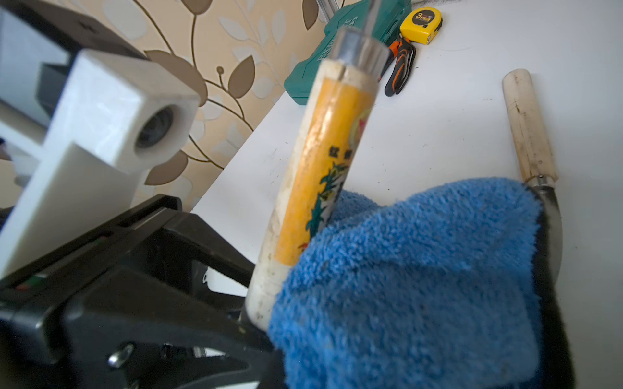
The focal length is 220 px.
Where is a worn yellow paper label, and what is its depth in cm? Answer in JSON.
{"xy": [345, 104], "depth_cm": 6.9}
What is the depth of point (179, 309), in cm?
8.9
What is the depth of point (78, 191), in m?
0.082
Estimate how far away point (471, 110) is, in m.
0.269
